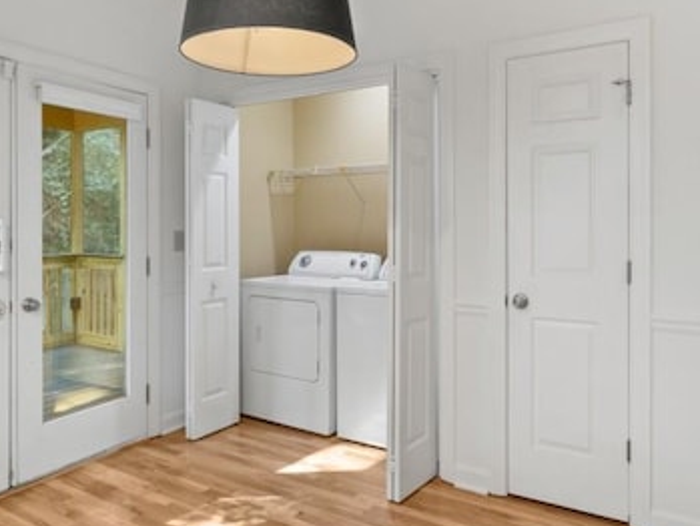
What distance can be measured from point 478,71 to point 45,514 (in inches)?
114

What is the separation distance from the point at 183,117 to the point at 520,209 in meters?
2.20

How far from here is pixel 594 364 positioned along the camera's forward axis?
8.76 feet

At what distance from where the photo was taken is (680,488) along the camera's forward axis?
2.49 meters

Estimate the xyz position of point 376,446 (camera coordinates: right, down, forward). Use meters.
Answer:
(0.16, 1.09, 3.55)

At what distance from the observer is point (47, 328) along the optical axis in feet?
10.2

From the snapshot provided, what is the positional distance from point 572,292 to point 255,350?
7.08 feet

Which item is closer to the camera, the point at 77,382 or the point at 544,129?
the point at 544,129

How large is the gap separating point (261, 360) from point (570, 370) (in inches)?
80.5

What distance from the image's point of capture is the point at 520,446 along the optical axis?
9.44 feet

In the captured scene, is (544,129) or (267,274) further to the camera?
(267,274)

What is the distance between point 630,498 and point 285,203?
10.9ft

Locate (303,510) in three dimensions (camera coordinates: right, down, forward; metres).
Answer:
(-0.21, 1.14, 2.76)

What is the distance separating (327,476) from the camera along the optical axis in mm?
3135

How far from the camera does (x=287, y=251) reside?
4.97 m

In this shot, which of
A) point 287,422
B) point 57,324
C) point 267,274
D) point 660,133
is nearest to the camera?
point 660,133

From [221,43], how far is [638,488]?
2.46 meters

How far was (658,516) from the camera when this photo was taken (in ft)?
8.31

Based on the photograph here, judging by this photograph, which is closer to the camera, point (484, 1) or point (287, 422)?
point (484, 1)

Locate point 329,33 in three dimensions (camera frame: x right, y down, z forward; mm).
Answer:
(-52, -594, 1498)

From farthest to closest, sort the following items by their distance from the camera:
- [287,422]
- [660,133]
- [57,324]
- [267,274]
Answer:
[267,274] → [287,422] → [57,324] → [660,133]

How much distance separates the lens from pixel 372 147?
4.49 metres

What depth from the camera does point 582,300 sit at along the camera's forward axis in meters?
2.68
